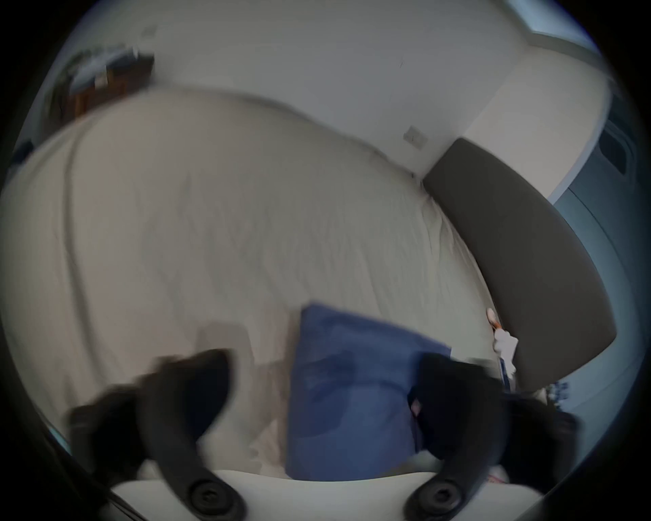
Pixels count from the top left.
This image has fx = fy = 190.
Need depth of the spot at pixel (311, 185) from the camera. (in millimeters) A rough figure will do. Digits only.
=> 424
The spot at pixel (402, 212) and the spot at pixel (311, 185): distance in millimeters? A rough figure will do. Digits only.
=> 341
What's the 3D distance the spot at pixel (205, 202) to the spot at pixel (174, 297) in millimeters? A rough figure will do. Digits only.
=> 159
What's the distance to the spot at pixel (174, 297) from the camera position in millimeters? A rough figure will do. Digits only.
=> 157
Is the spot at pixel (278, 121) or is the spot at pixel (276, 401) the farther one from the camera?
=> spot at pixel (278, 121)
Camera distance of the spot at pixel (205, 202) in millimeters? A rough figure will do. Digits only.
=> 250
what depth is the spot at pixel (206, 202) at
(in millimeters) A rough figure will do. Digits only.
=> 251
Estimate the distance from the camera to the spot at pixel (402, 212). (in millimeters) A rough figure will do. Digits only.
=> 604
